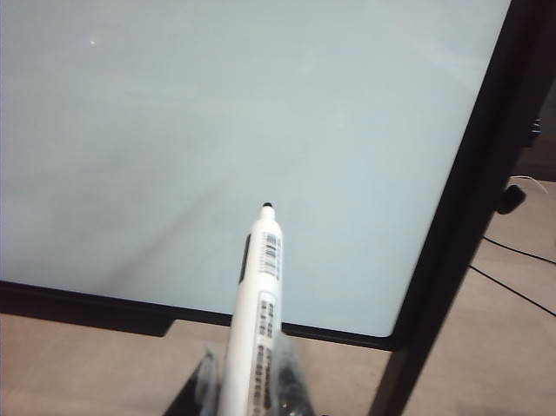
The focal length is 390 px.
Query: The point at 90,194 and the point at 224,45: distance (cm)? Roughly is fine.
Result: ~17 cm
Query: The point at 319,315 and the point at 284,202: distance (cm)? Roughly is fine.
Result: ~12 cm
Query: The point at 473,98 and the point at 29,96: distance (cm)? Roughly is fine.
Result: ~32 cm
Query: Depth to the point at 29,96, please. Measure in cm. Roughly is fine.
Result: Its depth is about 30 cm.
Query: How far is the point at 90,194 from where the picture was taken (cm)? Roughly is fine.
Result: Approximately 33 cm.
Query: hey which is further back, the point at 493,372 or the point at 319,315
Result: It would be the point at 493,372.
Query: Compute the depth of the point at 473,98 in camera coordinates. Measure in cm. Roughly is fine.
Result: Around 26 cm.
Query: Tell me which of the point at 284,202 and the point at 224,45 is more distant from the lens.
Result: I'd go with the point at 284,202.
